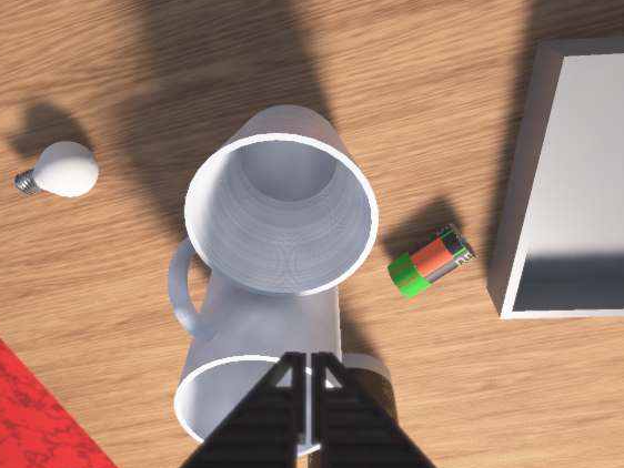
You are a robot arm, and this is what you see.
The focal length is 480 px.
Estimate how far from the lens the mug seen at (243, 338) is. 23.4 cm
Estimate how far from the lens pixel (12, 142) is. 28.4 cm
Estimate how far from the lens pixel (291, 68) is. 25.9 cm
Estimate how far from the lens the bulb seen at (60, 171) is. 26.0 cm
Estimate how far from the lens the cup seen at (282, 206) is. 29.6 cm
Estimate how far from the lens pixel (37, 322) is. 36.7 cm
